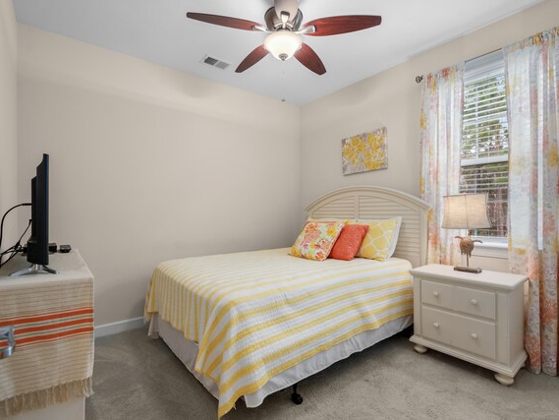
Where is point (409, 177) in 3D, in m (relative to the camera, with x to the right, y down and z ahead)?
(1.37, -0.34, 3.11)

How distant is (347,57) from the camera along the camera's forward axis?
10.0ft

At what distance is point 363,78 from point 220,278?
2931mm

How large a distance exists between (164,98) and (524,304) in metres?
3.79

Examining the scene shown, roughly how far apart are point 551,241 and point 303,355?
1.93 meters

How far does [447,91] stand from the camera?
107 inches

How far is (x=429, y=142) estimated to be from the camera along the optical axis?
2.82 m

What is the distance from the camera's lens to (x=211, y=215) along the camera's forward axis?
11.6 feet

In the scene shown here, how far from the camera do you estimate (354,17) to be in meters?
1.90

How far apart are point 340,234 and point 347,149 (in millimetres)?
1303

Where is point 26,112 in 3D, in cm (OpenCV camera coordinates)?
(-217, -83, 250)

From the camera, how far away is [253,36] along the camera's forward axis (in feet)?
8.83

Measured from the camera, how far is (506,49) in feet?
7.77

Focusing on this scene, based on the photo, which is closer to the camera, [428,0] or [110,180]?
[428,0]

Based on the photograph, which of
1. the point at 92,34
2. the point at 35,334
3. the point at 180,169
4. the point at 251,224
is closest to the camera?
the point at 35,334

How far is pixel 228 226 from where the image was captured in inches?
145

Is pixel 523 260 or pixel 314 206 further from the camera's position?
pixel 314 206

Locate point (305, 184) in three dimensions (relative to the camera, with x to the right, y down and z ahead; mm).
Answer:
(385, -383, 4420)

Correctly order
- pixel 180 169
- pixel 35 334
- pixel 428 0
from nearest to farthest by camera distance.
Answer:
pixel 35 334 < pixel 428 0 < pixel 180 169

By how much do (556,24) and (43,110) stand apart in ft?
13.7

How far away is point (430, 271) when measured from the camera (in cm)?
235

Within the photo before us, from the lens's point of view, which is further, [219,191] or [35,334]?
[219,191]

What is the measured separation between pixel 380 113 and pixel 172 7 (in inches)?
91.5
